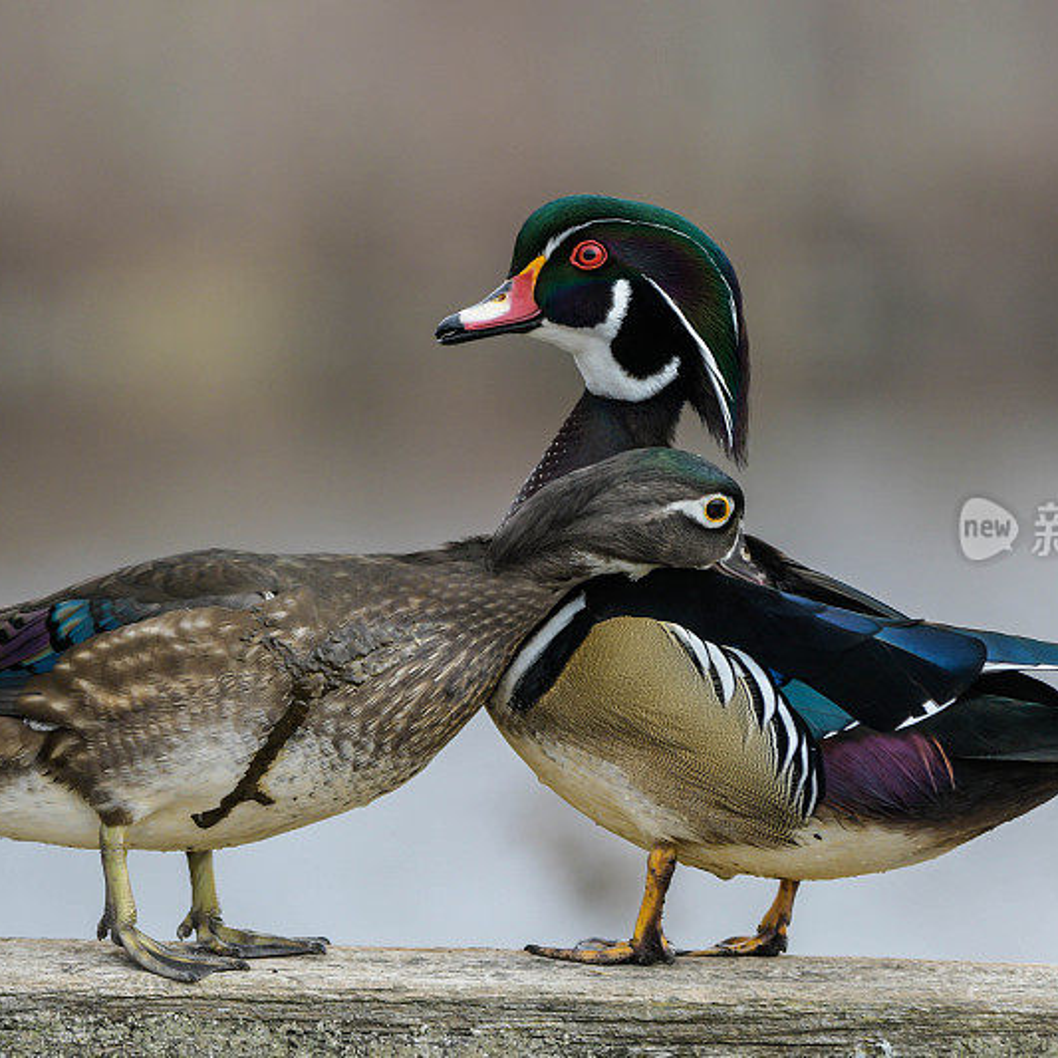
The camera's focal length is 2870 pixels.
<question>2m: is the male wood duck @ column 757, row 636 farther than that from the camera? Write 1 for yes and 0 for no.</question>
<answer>0</answer>
